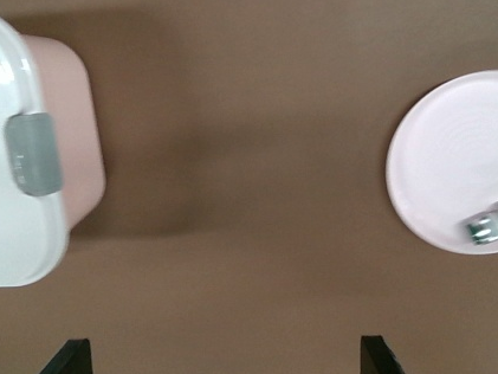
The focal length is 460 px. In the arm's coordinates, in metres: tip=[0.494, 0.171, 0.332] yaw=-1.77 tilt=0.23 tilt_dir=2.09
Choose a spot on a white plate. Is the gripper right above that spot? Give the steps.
White plate: at (495, 135)
Spot straight below the gripper: (299, 152)
Offset right in the image ≈ 0.192 m
Offset up in the image ≈ 0.023 m
Image right, in the arm's axes = (cos(yaw), sin(yaw)) = (cos(-1.77), sin(-1.77)) = (-0.198, -0.980)
Image up, in the arm's axes = (-sin(yaw), cos(yaw)) = (0.980, -0.198)
Move = offset right × image right + offset up × image up = 0.192 × (-0.198, -0.980) + 0.023 × (0.980, -0.198) = (-0.015, -0.193) m
New position = tip + move = (0.494, 0.171) + (-0.015, -0.193) = (0.479, -0.022) m
Length of the move = √((-0.015)² + (-0.193)²) = 0.194 m
Lined up (within 0.02 m)? 0.194 ≥ 0.02, so no
